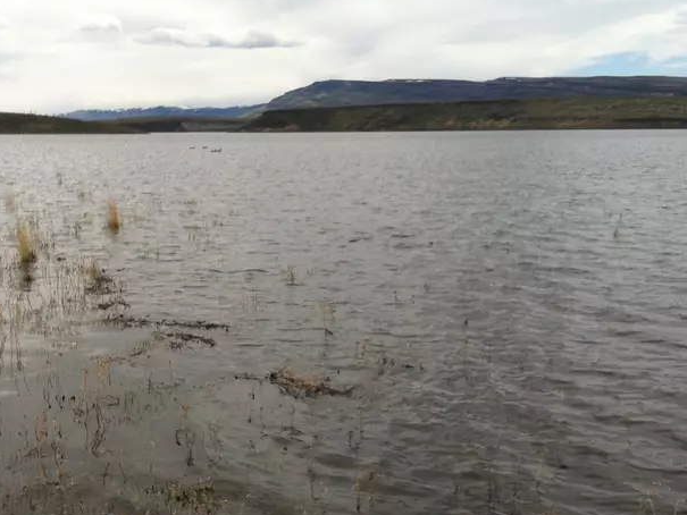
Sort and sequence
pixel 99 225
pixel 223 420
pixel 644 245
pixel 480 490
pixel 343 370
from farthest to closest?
pixel 99 225 > pixel 644 245 > pixel 343 370 > pixel 223 420 > pixel 480 490

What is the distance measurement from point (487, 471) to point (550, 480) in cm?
66

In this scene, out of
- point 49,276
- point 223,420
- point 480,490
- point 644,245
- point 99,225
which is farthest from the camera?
point 99,225

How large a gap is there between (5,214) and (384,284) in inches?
800

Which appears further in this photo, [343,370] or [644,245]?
[644,245]

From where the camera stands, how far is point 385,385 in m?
10.8

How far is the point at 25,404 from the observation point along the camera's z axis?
9.35m

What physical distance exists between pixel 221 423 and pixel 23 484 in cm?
271

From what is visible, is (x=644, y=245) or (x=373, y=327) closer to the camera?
(x=373, y=327)

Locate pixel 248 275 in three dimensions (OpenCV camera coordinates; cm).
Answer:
(-255, 47, 1831)

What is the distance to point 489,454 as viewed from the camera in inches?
339

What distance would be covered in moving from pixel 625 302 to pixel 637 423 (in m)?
6.72

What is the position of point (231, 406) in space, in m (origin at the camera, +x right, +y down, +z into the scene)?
(-1.60, 2.12, 9.70)

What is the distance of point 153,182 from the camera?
46250 millimetres

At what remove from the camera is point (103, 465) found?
7.74 m

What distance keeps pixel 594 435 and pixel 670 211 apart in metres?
23.3

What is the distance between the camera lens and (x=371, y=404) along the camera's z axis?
10021mm

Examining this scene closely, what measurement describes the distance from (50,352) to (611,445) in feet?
29.1

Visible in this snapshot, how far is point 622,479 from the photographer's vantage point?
319 inches

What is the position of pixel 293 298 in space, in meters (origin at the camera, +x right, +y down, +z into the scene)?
(-1.16, 0.96, 15.87)

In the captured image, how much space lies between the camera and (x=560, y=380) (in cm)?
1113

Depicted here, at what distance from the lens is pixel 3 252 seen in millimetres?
20804

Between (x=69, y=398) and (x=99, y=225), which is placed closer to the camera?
(x=69, y=398)
